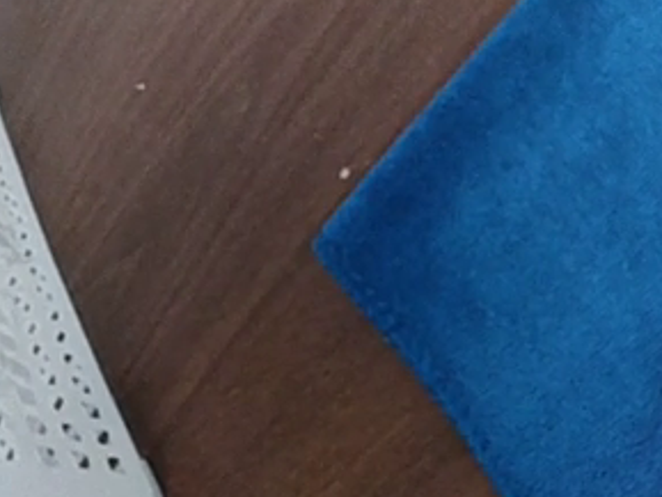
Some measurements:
Q1. I'm wondering how far pixel 159,243 is from pixel 599,184. Report lengths in cm. Round it. Leave out the unit.
A1. 15

Q2. In this picture, how far from the camera is pixel 337,24? Report lengths in cm. Round it. Leave out the unit.
A2. 22

Q3. distance from pixel 301,349 to pixel 79,133? Report lengths in cm. Round it. Leave out the unit.
A3. 15

Q4. If you stretched a string from pixel 337,24 straight to pixel 243,40, how long would it be? Report lengths in cm. Round it. Leave out the unit.
A4. 4

Q5. How much more distant from the viewpoint is pixel 159,243 than pixel 356,163? Report lengths in cm. Round it. Leave out the unit.
A5. 5

Q6. Which is nearer in depth, pixel 599,184 or pixel 301,349?
A6. pixel 599,184

